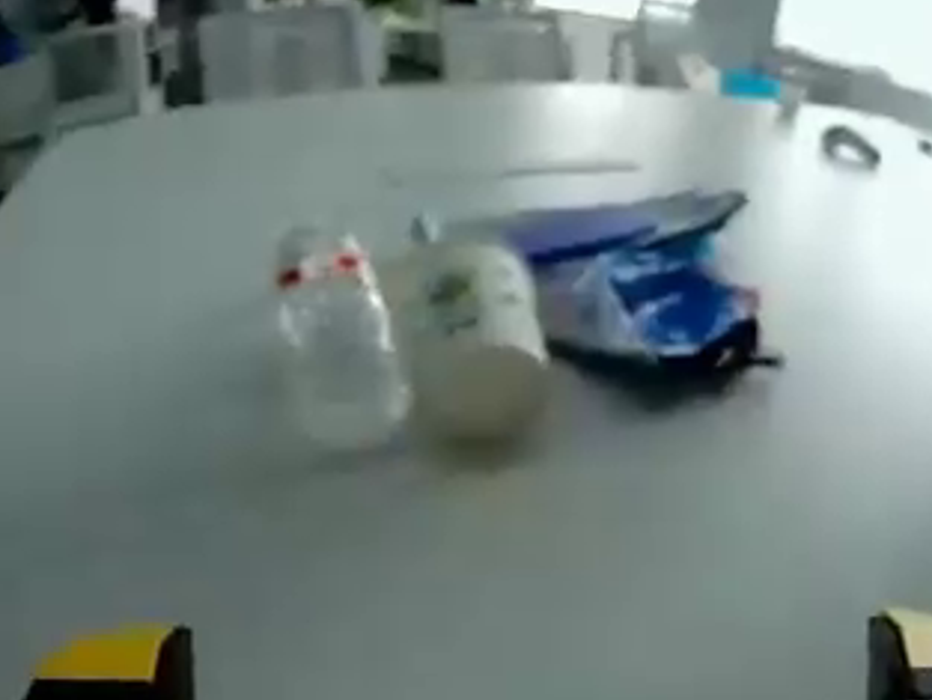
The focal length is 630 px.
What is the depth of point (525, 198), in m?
0.577
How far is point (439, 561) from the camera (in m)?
0.225
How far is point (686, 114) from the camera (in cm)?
107.6
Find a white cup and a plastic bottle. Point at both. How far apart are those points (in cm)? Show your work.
White cup: pixel (468, 305), depth ≈ 27.1 cm
Plastic bottle: pixel (349, 388), depth ≈ 26.2 cm
Difference in the image plane ≈ 6.1 cm
Depth difference = 27.1 - 26.2 = 0.9 cm
Total distance = √(difference in the image plane² + depth difference²) = √(6.1² + 0.9²) = 6.2 cm
